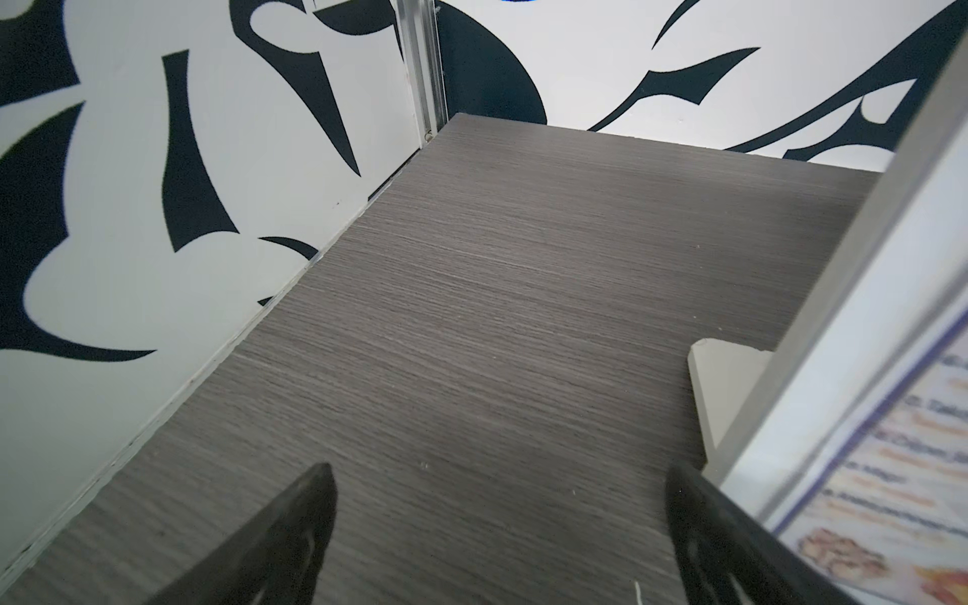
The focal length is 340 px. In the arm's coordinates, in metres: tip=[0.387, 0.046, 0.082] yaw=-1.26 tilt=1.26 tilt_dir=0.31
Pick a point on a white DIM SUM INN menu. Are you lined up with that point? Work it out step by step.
White DIM SUM INN menu: at (872, 518)
Where the gripper would land, going straight down: (494, 537)
Error right in the image ≈ 0.109 m
Error up in the image ≈ -0.007 m, ignoring height (the point only appears above the landing spot because of the viewpoint)
Image right, in the arm's axes = (cos(yaw), sin(yaw)) = (cos(-1.26), sin(-1.26)) = (0.306, -0.952)
Image up, in the arm's axes = (-sin(yaw), cos(yaw)) = (0.952, 0.306)
Move = error right × image right + error up × image up = 0.109 × (0.306, -0.952) + (-0.007) × (0.952, 0.306) = (0.027, -0.106) m
New position = tip + move = (0.387, 0.046) + (0.027, -0.106) = (0.414, -0.060) m
Distance to move = √(0.027² + (-0.106)²) = 0.109 m
Lined up (within 0.02 m)? 0.109 ≥ 0.02, so no
